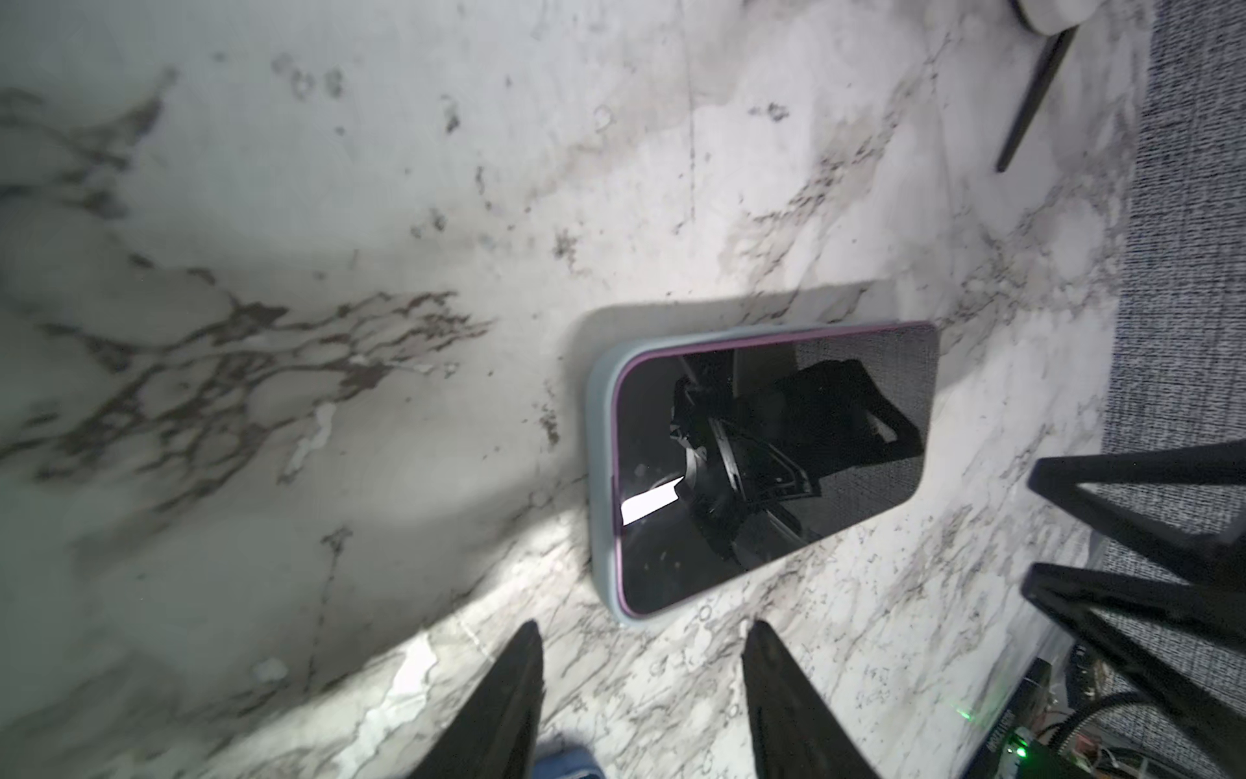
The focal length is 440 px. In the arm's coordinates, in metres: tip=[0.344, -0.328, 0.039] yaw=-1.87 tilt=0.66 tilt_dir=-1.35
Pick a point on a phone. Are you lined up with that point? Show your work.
Phone: at (759, 431)
Spot straight below the gripper: (571, 582)
Offset right in the image ~ 0.055 m
Offset up in the image ~ 0.036 m
Image right, in the arm's axes = (cos(yaw), sin(yaw)) = (cos(-1.87), sin(-1.87)) = (-0.295, -0.956)
Image up, in the arm's axes = (-sin(yaw), cos(yaw)) = (0.956, -0.295)
Move = offset right * image right + offset up * image up = 0.055 * (-0.295, -0.956) + 0.036 * (0.956, -0.295) = (0.018, -0.063) m
Target = tip + move = (0.344, -0.328) + (0.018, -0.063) = (0.362, -0.391) m
Length of the move = sqrt(0.018**2 + (-0.063)**2) = 0.066 m
Lined up (within 0.02 m)? 0.066 >= 0.02, so no
